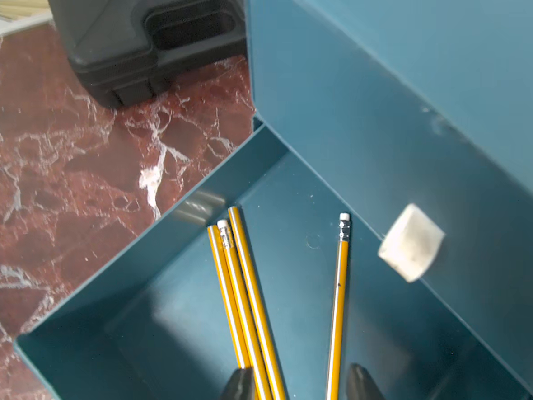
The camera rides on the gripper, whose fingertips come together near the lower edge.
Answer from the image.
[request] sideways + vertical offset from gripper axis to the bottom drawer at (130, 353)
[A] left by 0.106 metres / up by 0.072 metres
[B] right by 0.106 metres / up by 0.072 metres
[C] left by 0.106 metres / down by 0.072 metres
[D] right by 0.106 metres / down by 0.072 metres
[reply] C
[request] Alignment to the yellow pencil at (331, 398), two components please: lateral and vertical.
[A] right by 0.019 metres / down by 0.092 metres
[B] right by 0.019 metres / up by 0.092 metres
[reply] A
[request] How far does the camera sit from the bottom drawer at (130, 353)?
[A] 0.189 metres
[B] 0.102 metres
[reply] A
